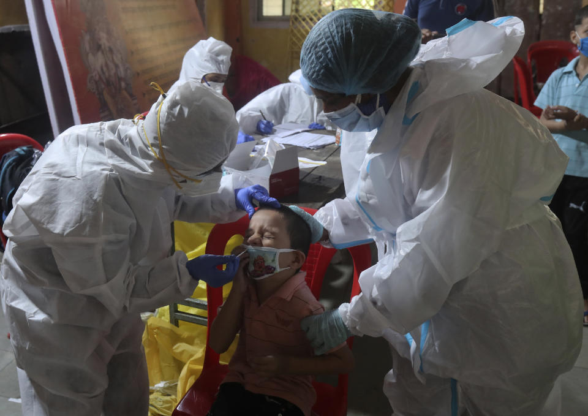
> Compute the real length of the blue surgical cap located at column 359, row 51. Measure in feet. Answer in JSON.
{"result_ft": 0.8}
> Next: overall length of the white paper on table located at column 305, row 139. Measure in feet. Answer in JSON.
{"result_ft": 1.0}
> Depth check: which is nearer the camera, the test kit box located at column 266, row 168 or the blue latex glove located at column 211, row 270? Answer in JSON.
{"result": "blue latex glove"}
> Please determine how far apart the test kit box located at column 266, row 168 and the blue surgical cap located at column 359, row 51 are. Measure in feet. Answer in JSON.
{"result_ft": 3.2}
